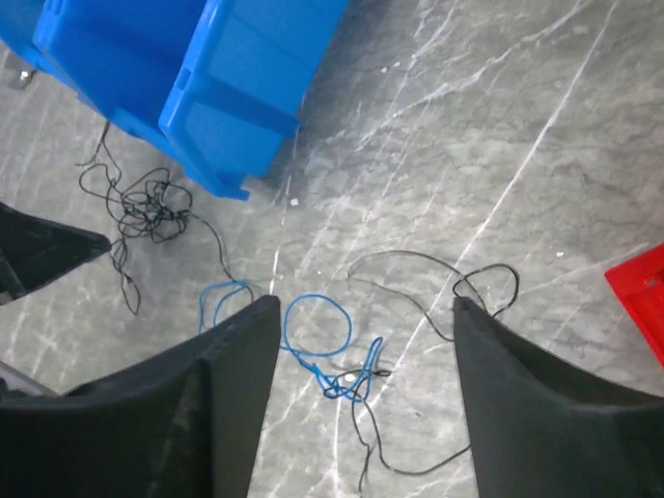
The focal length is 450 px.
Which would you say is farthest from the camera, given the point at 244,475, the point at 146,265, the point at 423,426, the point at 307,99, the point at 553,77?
the point at 146,265

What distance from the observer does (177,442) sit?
0.257ft

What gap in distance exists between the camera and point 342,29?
34.7cm

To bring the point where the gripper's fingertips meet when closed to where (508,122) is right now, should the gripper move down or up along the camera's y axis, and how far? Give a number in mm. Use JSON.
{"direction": "up", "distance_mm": 99}

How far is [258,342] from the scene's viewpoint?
4.89 inches

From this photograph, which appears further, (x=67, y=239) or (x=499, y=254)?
(x=67, y=239)

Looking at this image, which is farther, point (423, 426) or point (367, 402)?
point (367, 402)

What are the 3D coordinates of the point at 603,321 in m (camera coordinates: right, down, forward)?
(0.157, 0.042, 0.245)

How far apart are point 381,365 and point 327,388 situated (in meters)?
0.050

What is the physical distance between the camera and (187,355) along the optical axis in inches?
3.76

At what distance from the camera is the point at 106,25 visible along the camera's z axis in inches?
14.05

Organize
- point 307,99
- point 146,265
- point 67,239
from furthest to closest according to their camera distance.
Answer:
point 146,265
point 67,239
point 307,99

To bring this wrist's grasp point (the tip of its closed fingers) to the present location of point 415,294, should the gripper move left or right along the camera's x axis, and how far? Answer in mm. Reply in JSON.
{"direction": "right", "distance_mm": 47}

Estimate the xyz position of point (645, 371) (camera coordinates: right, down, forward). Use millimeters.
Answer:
(175, 69, 233)

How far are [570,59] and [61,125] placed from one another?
21.20 inches

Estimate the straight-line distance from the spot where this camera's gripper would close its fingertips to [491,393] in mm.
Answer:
62

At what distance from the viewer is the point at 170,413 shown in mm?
76

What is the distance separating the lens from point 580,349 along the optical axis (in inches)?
9.88

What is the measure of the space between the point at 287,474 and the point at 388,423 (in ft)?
0.342

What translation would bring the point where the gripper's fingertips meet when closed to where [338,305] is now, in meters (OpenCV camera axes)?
(-0.005, 0.025, 0.193)

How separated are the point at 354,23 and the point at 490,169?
0.521 feet

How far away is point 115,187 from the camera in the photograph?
49.0cm

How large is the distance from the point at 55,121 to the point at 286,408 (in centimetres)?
43.8

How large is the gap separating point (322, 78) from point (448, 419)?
269mm

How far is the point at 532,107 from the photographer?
269 millimetres

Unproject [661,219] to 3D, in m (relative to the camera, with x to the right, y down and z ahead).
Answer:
(0.183, -0.016, 0.230)

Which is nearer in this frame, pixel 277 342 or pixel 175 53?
pixel 277 342
